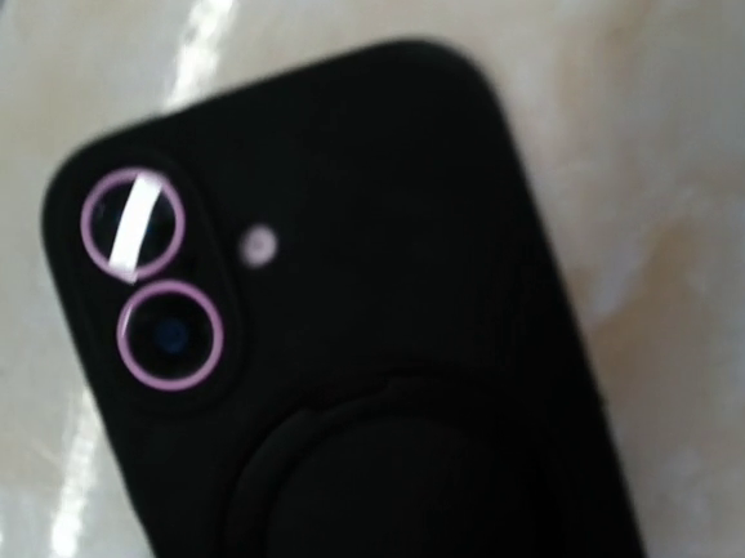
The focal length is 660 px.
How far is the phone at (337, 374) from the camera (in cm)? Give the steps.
Physical size ≈ 7.5 cm
Opposite edges: (114, 449), (566, 299)
Size in the image = sqrt((566 - 114)^2 + (449 - 299)^2) = 476 px
Distance = focal length * physical size / size in the image = 660 * 7.5 / 476 = 10.4 cm
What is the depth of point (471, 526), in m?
0.10
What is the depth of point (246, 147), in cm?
9.6
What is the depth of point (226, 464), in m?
0.10
